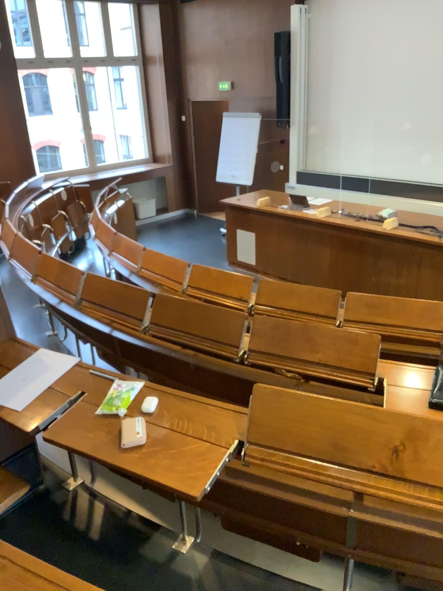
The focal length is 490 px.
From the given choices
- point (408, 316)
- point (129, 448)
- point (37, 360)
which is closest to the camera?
point (129, 448)

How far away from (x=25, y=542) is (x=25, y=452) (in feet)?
1.10

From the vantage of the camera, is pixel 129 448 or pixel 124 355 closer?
pixel 129 448

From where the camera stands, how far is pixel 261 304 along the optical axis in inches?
122

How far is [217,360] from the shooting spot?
2438 millimetres

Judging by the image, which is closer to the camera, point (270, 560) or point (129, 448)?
point (129, 448)

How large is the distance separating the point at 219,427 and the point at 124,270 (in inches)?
118

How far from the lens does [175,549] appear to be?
1.98 meters

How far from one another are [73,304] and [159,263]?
2.89ft

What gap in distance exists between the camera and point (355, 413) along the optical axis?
127cm

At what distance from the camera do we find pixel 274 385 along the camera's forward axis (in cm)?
215

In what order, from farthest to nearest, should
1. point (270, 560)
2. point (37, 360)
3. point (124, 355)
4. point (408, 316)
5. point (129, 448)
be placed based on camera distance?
point (124, 355) > point (408, 316) > point (270, 560) > point (37, 360) > point (129, 448)

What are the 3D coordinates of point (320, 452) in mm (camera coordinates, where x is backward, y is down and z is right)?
(-1303, 431, 265)

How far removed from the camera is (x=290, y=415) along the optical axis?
1330 mm

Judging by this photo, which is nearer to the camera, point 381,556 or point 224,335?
point 381,556

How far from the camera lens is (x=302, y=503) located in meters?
1.50

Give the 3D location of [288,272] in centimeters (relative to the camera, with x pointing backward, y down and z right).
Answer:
(-312, -10, 43)

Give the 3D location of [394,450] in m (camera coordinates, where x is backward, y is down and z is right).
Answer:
(-1.23, 0.40, 0.43)

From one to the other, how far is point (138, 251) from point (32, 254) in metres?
0.83

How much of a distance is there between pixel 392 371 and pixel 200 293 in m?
1.66

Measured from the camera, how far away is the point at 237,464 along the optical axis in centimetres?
141

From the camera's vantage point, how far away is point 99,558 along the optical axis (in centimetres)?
194

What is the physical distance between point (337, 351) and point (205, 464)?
94 cm
